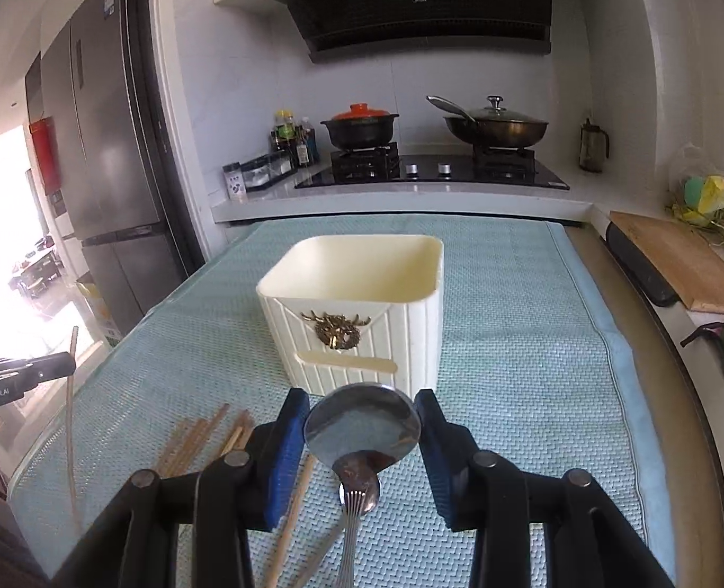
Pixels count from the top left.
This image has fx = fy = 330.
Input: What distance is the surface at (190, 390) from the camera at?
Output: About 35.3cm.
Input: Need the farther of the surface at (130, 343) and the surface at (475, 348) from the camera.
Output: The surface at (130, 343).
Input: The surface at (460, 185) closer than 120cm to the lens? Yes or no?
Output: Yes.
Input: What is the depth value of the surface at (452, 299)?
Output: About 44.6cm.
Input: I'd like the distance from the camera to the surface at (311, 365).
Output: About 30.1cm.
